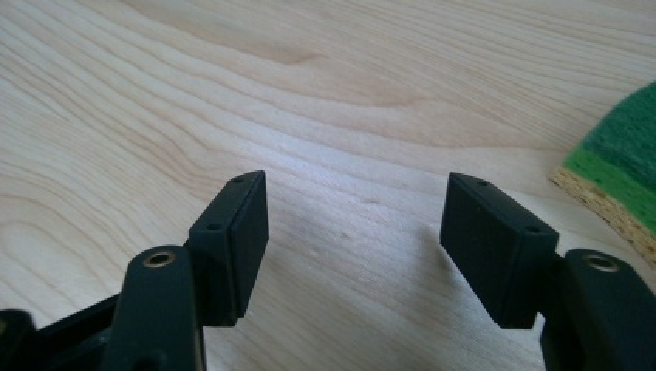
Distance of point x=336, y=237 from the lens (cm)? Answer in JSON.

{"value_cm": 11.3}

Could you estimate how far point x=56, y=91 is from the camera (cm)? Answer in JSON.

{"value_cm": 14.8}

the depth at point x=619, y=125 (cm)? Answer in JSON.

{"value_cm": 9.8}

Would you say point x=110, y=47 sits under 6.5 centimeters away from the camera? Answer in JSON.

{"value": false}

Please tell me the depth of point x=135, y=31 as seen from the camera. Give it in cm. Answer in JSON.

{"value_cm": 16.6}

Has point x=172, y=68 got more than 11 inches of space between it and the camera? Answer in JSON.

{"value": false}

